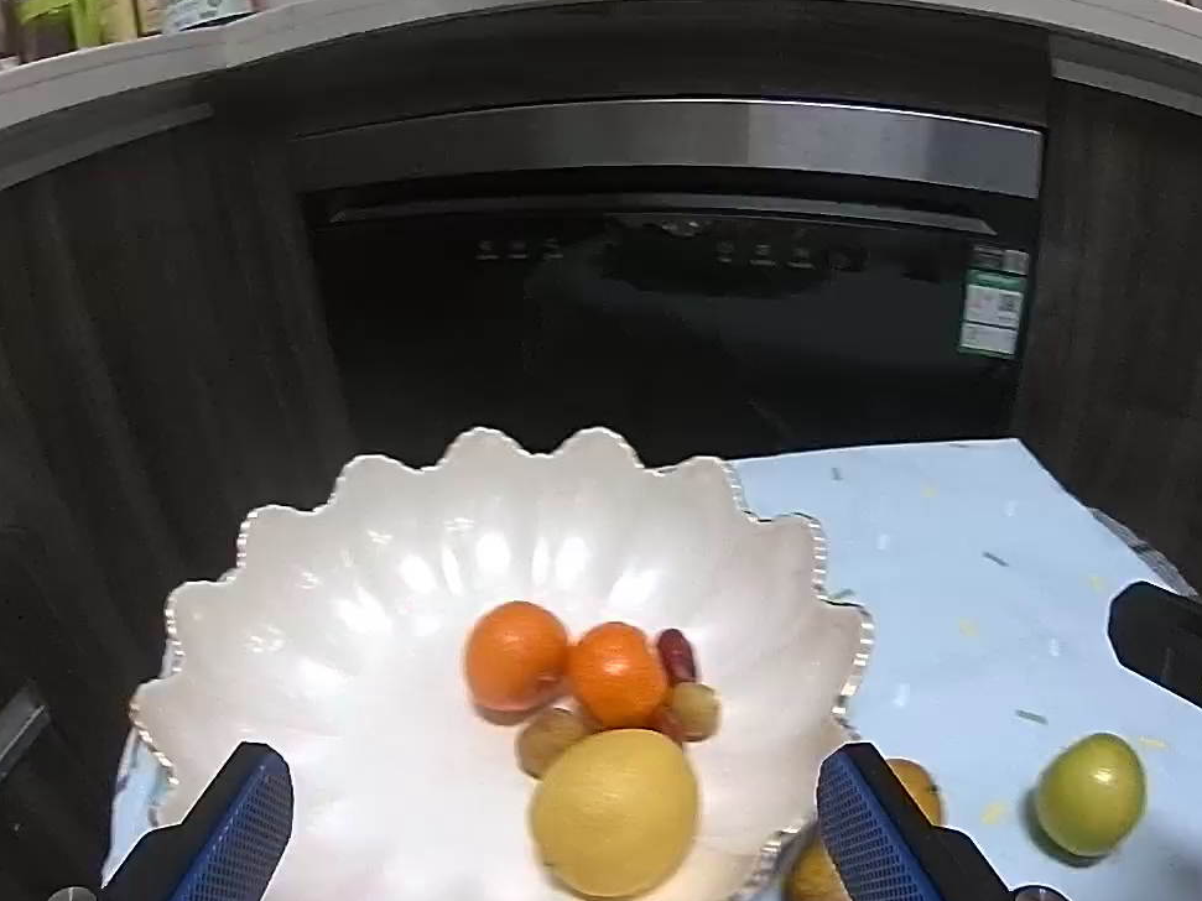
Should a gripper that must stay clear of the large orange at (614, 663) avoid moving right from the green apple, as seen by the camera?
no
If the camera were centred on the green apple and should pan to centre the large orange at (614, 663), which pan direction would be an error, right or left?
right
